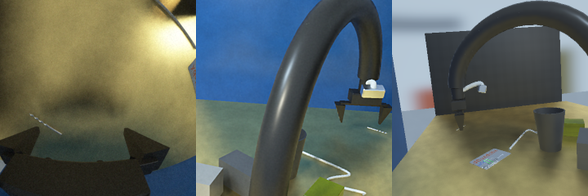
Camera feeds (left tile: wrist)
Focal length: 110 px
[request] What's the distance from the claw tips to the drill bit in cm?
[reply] around 5.7 cm
